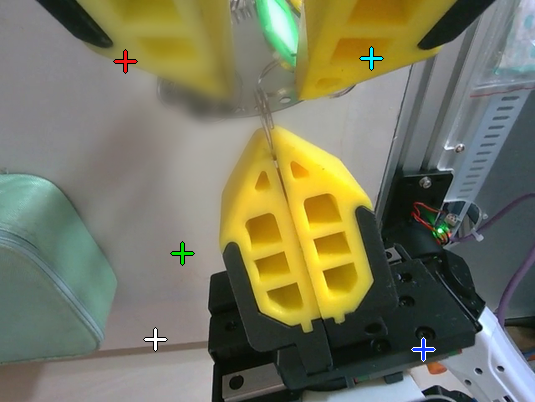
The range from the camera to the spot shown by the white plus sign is fifty-nine centimetres.
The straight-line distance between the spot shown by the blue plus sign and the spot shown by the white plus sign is fifty-seven centimetres.
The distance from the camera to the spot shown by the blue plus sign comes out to twelve centimetres.
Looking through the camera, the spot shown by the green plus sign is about forty-four centimetres away.
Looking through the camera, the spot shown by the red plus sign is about seven centimetres away.
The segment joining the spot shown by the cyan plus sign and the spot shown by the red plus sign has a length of five centimetres.
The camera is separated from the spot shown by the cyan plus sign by seven centimetres.
